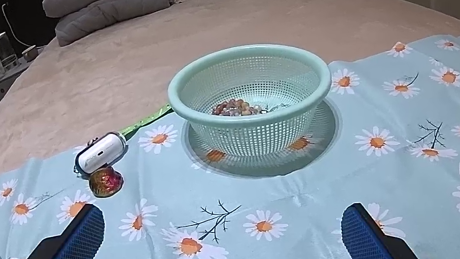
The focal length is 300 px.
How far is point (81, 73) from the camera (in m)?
0.80
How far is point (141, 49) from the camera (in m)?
0.82
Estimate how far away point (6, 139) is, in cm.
57.8
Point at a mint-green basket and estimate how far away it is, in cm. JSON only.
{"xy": [284, 80], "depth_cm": 45.6}
